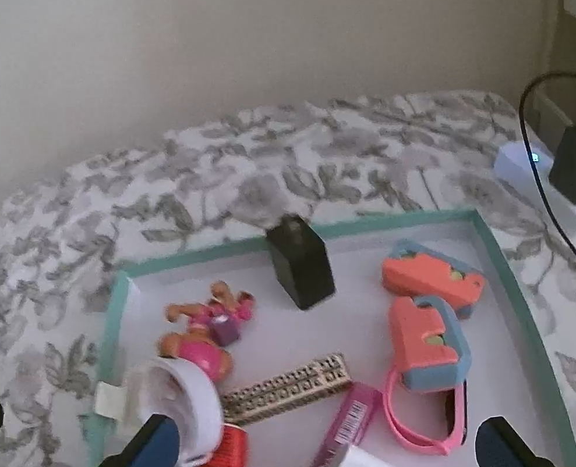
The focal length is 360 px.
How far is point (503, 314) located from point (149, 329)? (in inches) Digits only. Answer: 10.5
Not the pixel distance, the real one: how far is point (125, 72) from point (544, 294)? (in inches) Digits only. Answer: 23.4
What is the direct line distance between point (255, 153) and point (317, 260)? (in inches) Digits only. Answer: 8.7
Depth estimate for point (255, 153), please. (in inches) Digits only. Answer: 16.1
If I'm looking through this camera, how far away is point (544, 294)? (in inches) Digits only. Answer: 8.6
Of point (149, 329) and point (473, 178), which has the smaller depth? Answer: point (149, 329)
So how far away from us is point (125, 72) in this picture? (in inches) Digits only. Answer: 18.8
